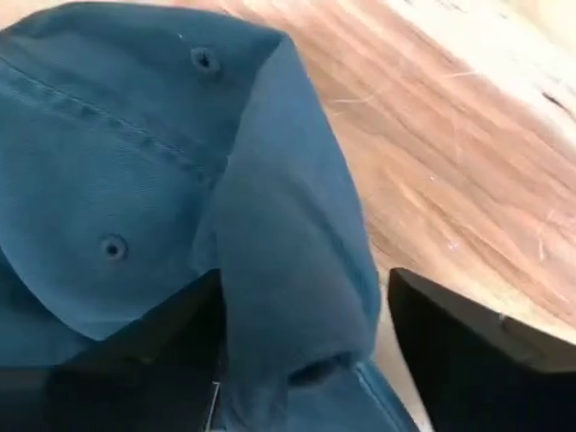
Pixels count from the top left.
How far from the camera would you say the spot at (335, 83) is? Don't use digits. one hundred eight millimetres
Say the depth of the spot at (376, 117). Don't use digits. one hundred nine millimetres
distance camera the spot at (107, 81)
Don't use digits. one hundred seven millimetres
Given 60 millimetres, is the spot at (491, 111) nearer the camera than that? no
the depth at the spot at (120, 85)? Don't use digits. one hundred seven millimetres
How far is the spot at (333, 323) from me, looking through this camera? Don't use digits. ninety-five millimetres
Estimate how far from the lens the spot at (351, 295) is. Don't use digits. ninety-nine millimetres
